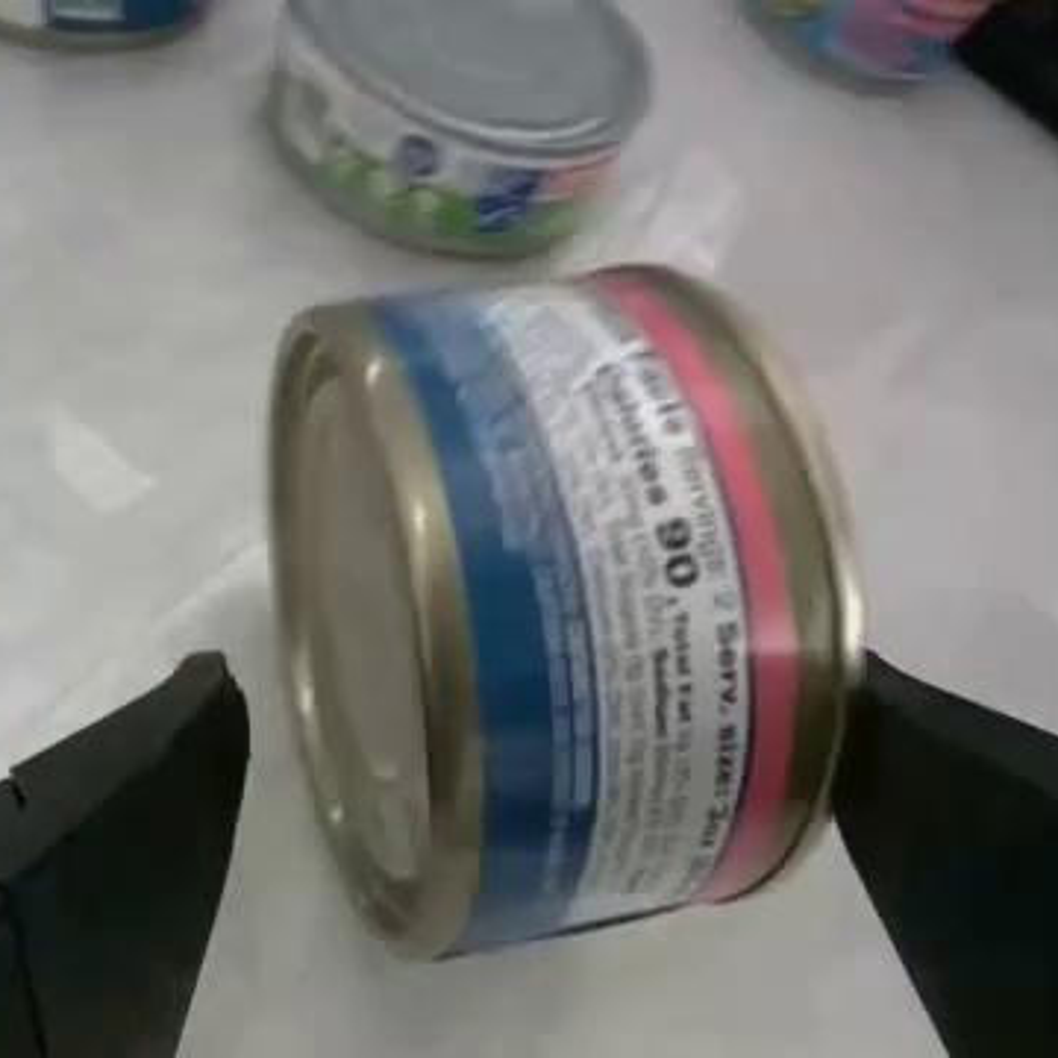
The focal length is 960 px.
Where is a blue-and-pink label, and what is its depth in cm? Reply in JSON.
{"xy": [609, 592], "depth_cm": 8.4}
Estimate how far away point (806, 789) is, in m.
0.093
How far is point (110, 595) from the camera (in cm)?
15.5
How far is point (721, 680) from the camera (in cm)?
8.7
